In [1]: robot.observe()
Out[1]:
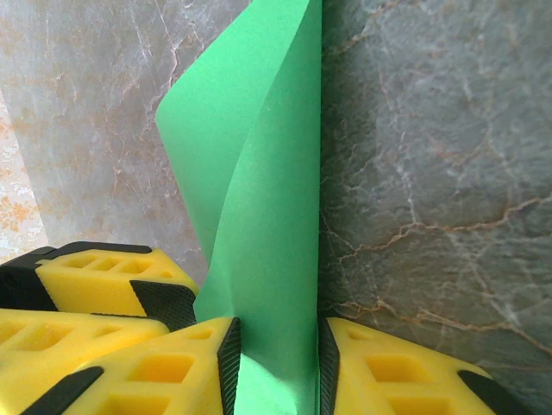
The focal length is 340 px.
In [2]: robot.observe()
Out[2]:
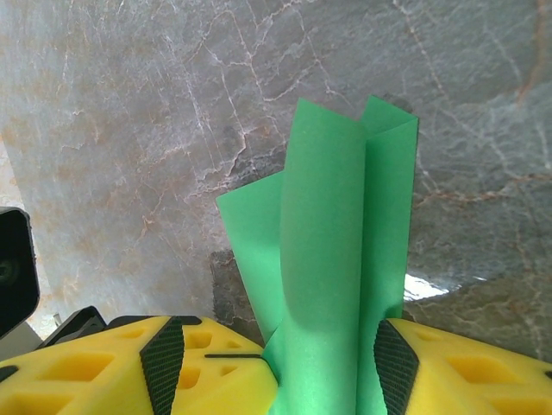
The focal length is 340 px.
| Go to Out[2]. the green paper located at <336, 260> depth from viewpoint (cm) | 8.1 |
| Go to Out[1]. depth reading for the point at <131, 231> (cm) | 20.5 |
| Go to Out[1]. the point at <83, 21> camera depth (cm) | 17.1 |
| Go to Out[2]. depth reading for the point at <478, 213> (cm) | 6.8 |
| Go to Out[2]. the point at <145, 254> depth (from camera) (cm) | 20.4 |
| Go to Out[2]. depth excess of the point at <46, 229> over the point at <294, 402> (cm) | 32.3 |
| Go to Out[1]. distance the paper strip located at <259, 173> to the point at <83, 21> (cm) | 16.5 |
